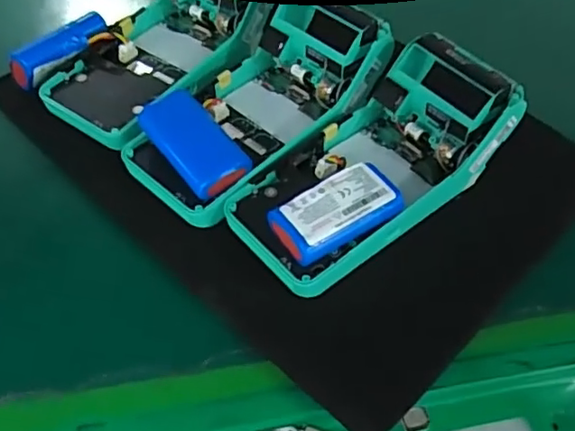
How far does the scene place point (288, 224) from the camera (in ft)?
1.01

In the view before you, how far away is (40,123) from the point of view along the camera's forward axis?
0.40 metres

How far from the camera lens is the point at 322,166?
1.148ft

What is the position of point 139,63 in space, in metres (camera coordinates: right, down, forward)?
(-0.100, -0.103, 0.409)

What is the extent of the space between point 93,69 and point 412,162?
0.22 m

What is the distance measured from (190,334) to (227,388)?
1.61 inches

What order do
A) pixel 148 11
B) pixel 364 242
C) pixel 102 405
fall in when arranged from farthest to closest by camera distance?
pixel 148 11 → pixel 364 242 → pixel 102 405

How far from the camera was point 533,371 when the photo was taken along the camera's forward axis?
31.2 cm

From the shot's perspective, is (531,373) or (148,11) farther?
(148,11)

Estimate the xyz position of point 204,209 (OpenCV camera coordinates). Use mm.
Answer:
(-46, -3, 331)

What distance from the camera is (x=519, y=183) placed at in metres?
0.37

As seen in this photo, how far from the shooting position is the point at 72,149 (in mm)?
378

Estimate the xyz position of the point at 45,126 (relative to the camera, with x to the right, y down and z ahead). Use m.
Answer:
(-0.158, -0.058, 0.395)

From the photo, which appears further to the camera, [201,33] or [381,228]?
[201,33]

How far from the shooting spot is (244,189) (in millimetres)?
336

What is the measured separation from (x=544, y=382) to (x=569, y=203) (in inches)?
4.51

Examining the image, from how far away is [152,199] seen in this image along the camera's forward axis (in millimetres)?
348

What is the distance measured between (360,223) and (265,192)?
0.06 m

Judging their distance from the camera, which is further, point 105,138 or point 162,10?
point 162,10

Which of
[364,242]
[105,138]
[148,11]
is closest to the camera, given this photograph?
[364,242]

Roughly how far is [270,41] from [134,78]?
0.308ft

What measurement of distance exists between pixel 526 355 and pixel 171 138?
0.731 ft

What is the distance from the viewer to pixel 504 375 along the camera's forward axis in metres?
0.31
